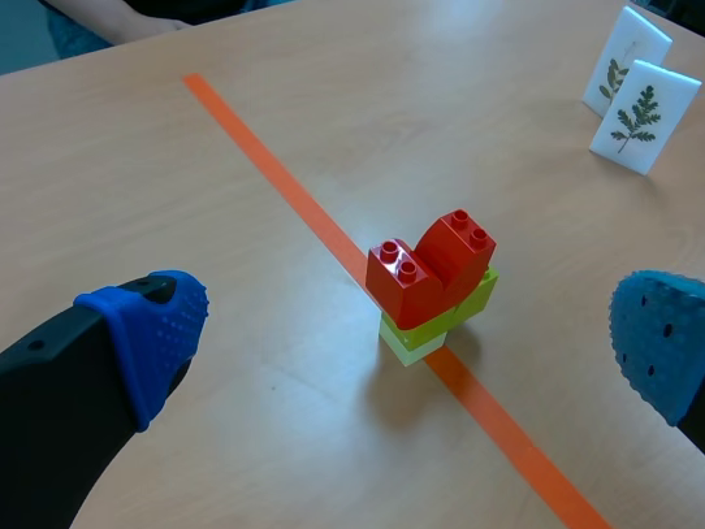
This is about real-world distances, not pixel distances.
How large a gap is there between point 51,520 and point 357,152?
1.315ft

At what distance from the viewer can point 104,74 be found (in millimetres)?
503

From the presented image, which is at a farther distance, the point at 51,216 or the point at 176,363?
the point at 51,216

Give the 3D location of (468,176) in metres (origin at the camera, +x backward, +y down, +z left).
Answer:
(-0.436, -0.076, -0.100)

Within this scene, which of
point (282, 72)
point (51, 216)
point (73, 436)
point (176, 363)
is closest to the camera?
point (73, 436)

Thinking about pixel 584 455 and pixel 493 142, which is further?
pixel 493 142

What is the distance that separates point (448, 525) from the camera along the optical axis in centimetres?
26.8

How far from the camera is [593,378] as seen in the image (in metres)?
0.324

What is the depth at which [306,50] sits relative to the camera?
545mm

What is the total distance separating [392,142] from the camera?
45.8 centimetres

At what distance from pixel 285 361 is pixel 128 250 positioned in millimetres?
148

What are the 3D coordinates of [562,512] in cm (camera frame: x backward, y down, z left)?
(-27.3, 13.6, -11.5)

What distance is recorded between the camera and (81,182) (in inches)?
16.28

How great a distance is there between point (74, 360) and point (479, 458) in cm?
26.2

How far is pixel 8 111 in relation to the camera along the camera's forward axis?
0.464m

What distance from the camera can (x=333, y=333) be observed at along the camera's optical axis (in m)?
0.338

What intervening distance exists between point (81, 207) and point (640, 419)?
16.58 inches

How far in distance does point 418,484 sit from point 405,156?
27.4cm

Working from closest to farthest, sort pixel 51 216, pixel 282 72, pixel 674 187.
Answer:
pixel 51 216 < pixel 674 187 < pixel 282 72

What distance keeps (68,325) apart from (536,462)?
0.916 feet

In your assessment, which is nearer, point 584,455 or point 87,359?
point 87,359

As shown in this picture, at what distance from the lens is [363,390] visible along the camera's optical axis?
314 millimetres

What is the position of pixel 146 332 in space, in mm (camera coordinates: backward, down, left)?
(-90, 12, 36)
